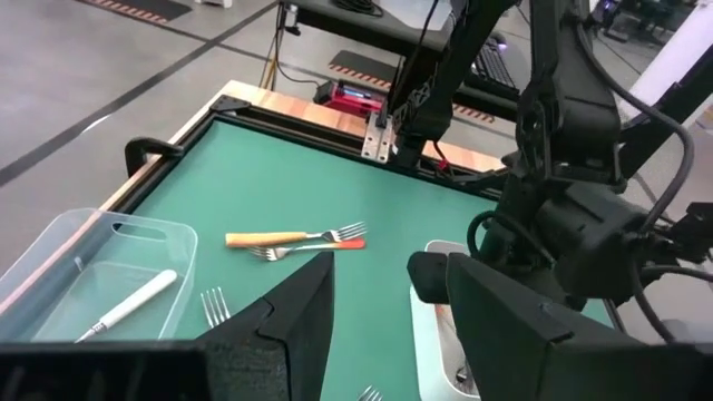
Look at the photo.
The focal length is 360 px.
<question>The white-handled fork seen at 128,303 on the left side of the tool?</question>
<answer>yes</answer>
<question>In gripper-forward terms, how far away is the white-handled fork seen at 128,303 from the tips? Round it.</question>
<answer>That'd be 23 cm.</answer>
